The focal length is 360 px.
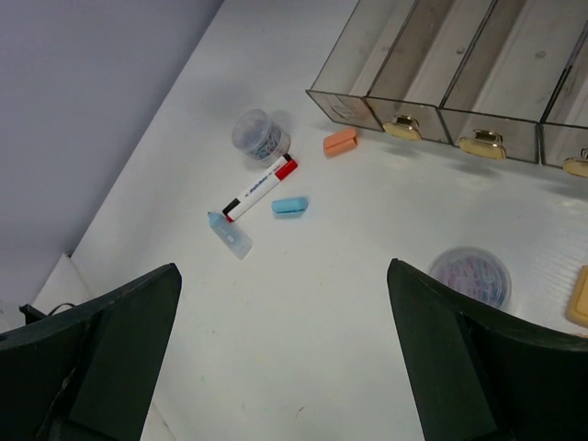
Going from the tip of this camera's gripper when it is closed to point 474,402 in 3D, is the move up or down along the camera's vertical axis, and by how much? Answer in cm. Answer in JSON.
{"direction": "down", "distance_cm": 2.0}

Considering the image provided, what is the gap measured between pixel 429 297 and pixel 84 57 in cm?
73.9

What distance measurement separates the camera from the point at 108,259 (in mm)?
642

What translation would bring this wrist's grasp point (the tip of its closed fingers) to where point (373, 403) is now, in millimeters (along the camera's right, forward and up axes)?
(74, 168, -139)

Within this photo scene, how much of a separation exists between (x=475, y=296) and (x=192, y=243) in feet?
1.269

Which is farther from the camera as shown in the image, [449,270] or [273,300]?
[273,300]

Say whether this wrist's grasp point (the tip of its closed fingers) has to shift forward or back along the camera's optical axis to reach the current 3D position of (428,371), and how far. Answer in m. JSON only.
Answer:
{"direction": "back", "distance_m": 0.044}

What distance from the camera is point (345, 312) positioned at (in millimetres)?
361

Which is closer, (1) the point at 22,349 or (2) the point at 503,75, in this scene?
(1) the point at 22,349

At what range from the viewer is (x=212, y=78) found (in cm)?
65.7

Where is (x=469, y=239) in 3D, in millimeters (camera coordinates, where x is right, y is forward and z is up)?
(154, 320, -14)

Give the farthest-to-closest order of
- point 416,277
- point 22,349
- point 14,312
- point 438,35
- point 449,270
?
point 14,312 > point 438,35 > point 449,270 > point 416,277 > point 22,349

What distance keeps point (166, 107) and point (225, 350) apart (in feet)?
1.658

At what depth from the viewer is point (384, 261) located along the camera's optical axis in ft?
1.172

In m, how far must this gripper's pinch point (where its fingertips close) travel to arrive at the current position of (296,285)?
0.261

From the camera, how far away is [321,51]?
518mm

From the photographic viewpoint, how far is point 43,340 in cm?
7.3

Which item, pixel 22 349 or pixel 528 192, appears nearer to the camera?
pixel 22 349

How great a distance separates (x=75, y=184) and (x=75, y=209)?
0.178 ft

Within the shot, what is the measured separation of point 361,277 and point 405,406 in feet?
0.393

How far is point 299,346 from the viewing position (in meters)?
0.376

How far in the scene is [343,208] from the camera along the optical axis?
1.330ft

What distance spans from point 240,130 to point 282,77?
0.439ft

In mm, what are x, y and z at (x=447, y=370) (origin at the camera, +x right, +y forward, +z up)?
(39, 92, -37)

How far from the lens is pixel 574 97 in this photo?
30.7 centimetres

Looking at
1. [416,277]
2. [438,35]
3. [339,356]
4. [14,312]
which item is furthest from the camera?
[14,312]

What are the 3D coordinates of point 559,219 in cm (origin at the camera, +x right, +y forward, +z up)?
(21.2, 28.8, 0.3)
